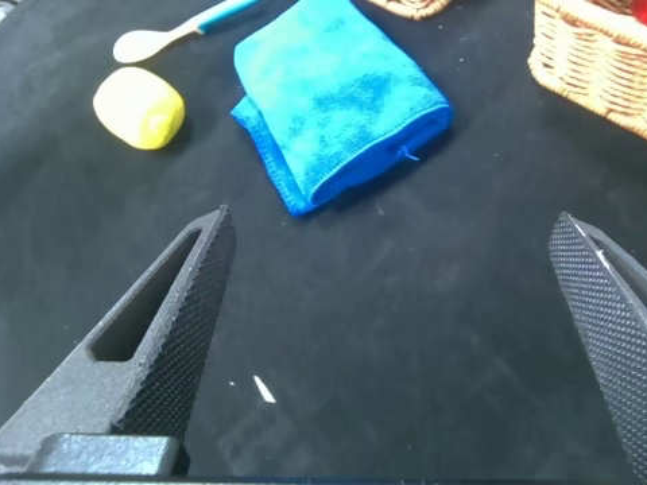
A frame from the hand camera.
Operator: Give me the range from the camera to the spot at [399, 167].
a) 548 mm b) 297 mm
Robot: b
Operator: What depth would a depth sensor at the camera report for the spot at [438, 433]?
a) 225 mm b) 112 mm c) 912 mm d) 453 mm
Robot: a
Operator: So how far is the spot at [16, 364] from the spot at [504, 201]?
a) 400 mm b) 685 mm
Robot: a
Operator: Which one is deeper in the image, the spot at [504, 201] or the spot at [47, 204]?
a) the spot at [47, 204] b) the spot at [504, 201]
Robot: a
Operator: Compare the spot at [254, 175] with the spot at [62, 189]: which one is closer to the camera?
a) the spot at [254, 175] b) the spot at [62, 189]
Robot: a
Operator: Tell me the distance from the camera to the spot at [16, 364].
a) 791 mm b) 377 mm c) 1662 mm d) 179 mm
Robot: b
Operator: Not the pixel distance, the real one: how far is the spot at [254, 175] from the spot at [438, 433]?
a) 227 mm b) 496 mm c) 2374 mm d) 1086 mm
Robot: a
